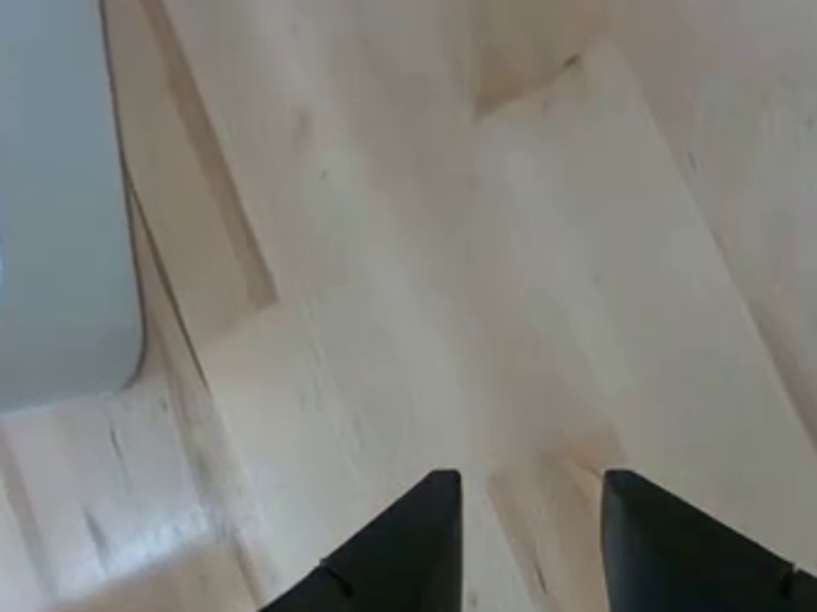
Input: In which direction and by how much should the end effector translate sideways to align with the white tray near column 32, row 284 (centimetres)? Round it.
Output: Left: 14cm.
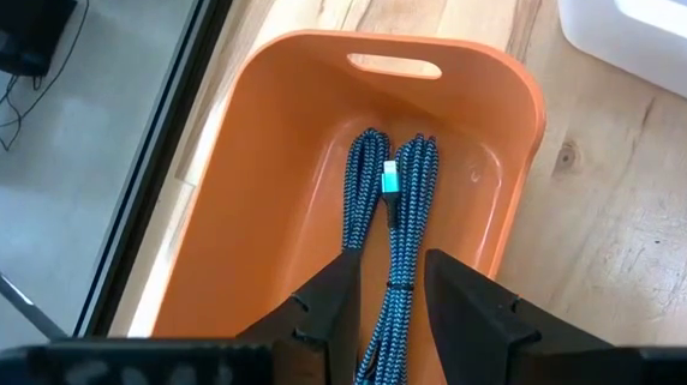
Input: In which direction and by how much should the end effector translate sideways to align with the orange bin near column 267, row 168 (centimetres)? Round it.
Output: Left: 6cm.
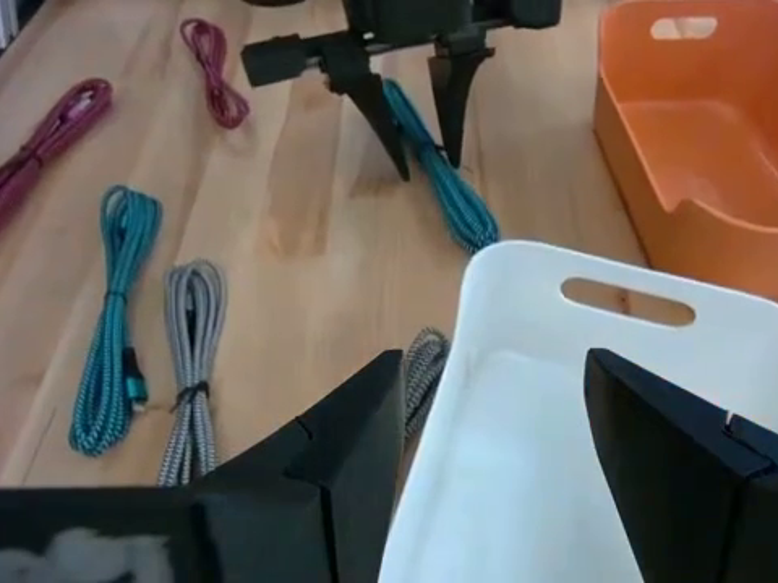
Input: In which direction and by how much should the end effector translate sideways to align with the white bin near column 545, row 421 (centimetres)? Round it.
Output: Right: 3cm.
